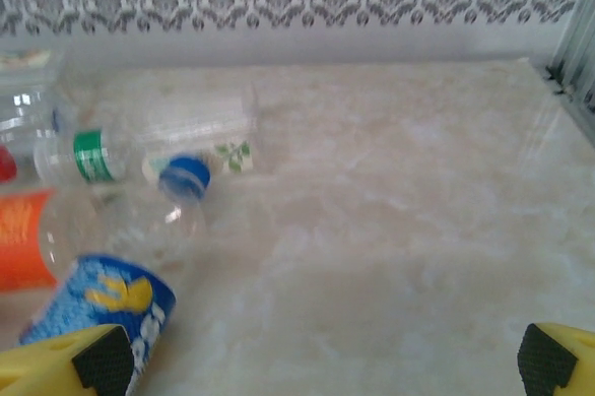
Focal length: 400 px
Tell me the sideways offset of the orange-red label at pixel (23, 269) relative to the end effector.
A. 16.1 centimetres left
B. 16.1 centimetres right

A

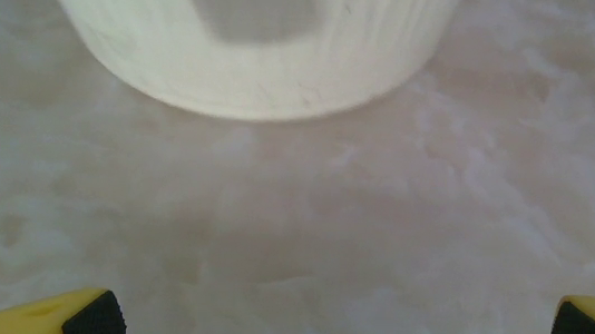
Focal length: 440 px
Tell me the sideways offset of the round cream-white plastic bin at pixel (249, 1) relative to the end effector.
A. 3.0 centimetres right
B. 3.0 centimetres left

B

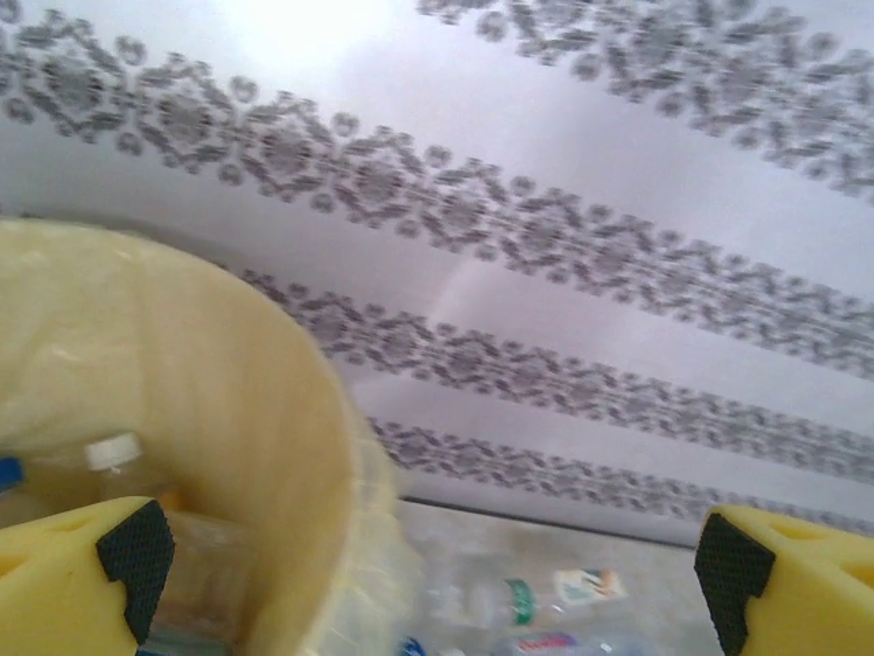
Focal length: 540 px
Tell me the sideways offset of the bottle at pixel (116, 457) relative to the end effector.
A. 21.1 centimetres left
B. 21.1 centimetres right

A

